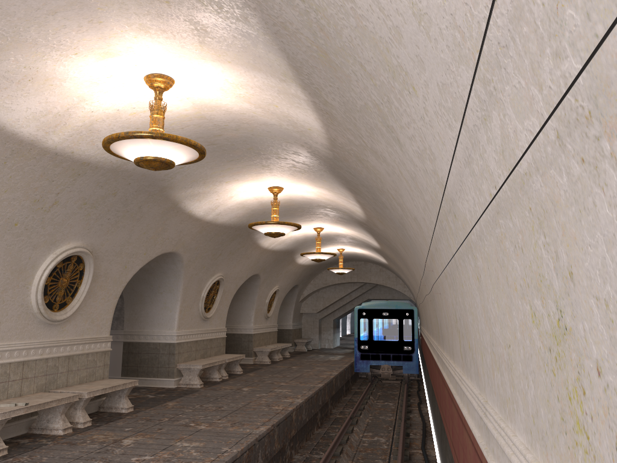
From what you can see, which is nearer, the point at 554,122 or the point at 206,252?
the point at 554,122

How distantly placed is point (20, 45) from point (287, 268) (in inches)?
587

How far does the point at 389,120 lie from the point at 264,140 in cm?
432

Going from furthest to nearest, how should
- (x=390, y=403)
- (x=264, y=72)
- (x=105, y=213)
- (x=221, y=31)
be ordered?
(x=390, y=403), (x=105, y=213), (x=264, y=72), (x=221, y=31)

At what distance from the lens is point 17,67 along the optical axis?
4.82m

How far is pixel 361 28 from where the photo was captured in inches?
91.0

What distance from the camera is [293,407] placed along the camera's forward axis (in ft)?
31.3

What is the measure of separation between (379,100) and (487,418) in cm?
173

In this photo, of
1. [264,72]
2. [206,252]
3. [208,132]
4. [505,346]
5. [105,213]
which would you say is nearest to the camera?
[505,346]

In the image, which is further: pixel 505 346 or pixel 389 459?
pixel 389 459

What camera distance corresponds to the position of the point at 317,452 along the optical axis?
10439mm

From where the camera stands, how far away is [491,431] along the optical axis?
2.30m

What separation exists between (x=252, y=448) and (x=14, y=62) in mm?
5237

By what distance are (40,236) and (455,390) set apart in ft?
18.4

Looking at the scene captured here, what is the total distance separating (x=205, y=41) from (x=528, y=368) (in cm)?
385

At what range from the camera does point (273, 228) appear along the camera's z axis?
975cm

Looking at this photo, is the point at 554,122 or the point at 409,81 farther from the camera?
the point at 409,81

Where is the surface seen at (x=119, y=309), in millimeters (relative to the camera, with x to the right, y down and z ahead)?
(-4382, 1804, 12356)

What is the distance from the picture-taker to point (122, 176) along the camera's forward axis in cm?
757

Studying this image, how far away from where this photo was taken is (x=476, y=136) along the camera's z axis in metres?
1.52

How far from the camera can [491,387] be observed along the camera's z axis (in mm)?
2427

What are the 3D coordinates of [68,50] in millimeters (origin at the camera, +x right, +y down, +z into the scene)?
(-2149, -1621, 4783)

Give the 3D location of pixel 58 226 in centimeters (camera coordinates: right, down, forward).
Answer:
(-342, -6, 733)
